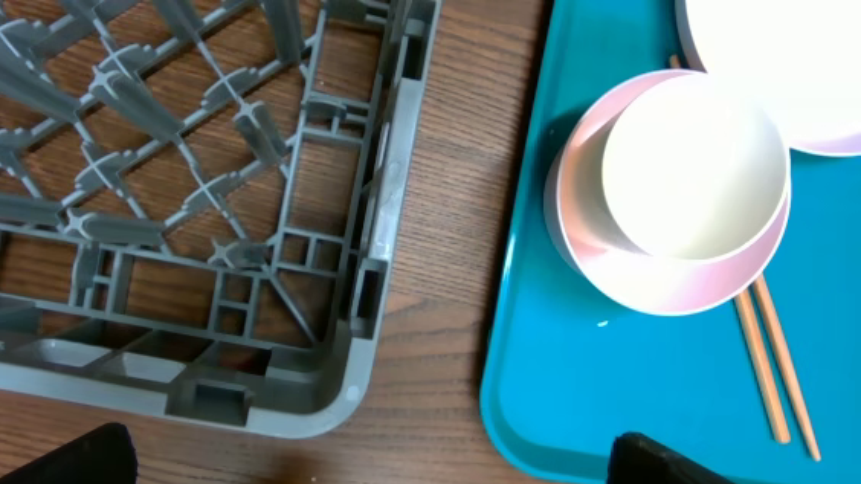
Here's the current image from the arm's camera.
(1) Must the end effector translate rightward to align with the rack at (190, 229)?
Solution: No.
(2) Robot, how far forward along the approach axis is the rack at (190, 229) from your fingertips? Reply in plain English.
Solution: 18.6 cm ahead.
